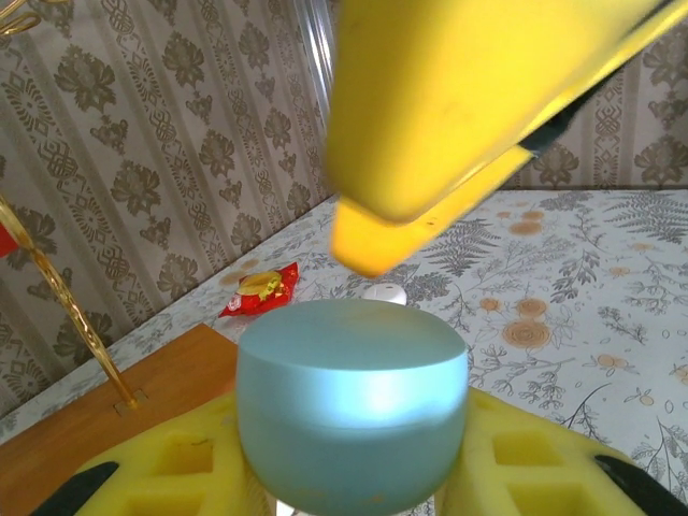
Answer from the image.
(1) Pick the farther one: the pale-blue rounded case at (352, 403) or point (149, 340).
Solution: Point (149, 340).
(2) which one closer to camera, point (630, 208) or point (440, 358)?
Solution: Point (440, 358).
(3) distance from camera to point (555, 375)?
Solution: 324 millimeters.
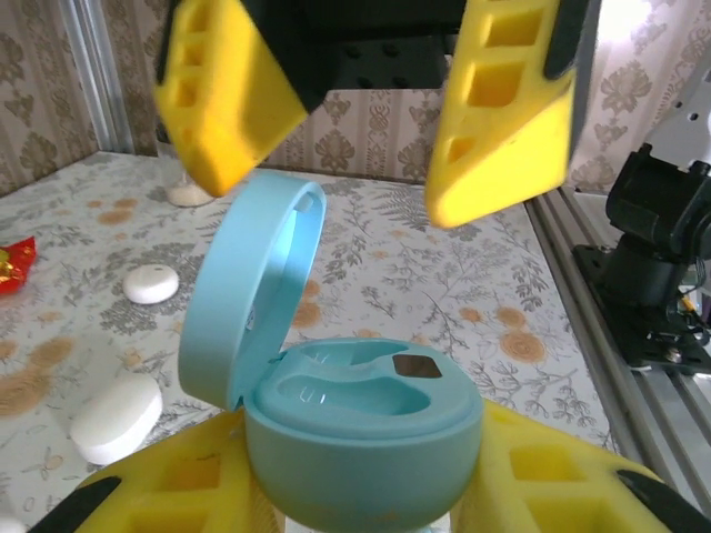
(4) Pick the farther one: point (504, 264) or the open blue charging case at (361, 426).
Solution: Point (504, 264).
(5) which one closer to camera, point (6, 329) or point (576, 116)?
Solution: Point (576, 116).
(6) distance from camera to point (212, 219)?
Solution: 552 millimeters.
